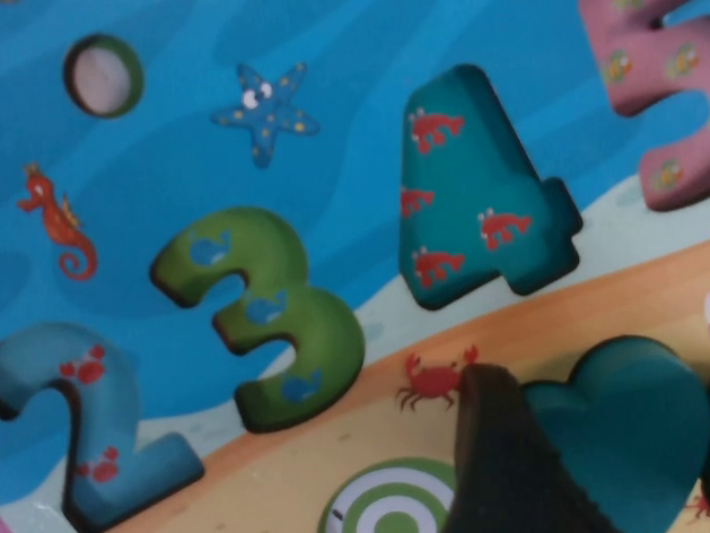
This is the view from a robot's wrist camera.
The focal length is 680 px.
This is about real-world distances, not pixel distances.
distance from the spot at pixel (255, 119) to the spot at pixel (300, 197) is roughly 1.5cm
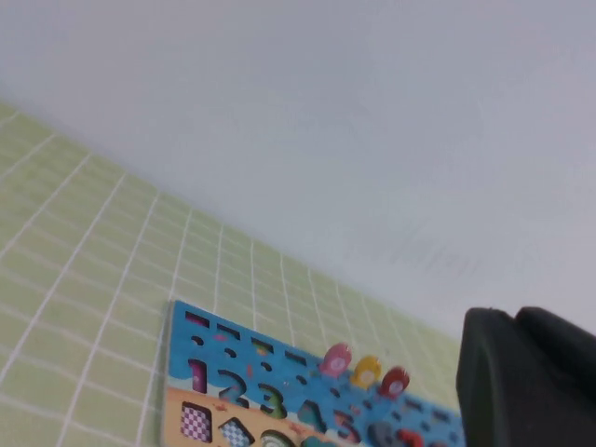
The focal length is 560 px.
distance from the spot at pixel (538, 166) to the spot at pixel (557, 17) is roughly 19.7cm
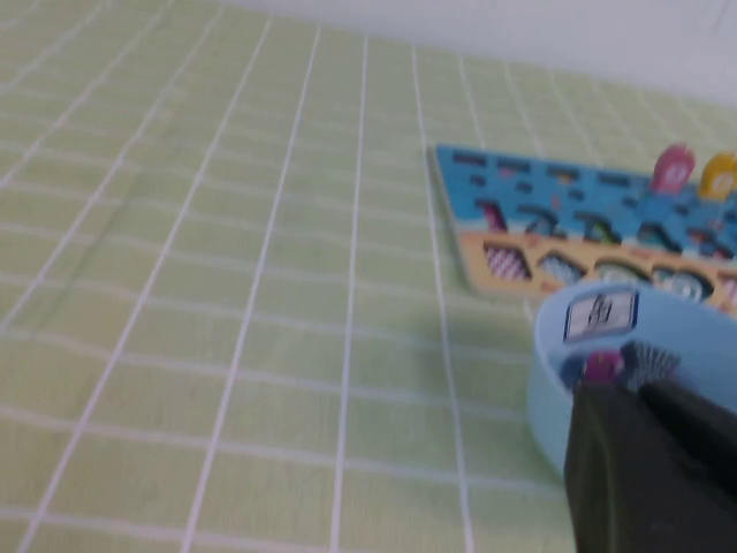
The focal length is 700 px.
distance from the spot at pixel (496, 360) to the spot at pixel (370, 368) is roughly 6.3cm
